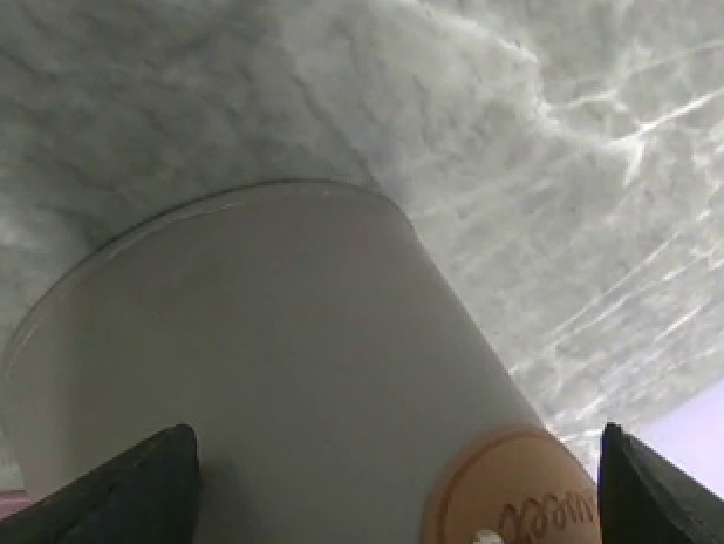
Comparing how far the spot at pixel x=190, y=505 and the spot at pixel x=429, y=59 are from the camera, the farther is the spot at pixel x=429, y=59.
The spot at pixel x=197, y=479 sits 14.6 cm from the camera.
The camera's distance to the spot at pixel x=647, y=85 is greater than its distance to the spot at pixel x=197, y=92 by 6.3 cm.
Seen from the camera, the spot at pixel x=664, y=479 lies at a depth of 11.0 cm.
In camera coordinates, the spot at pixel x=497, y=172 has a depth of 22.4 cm.
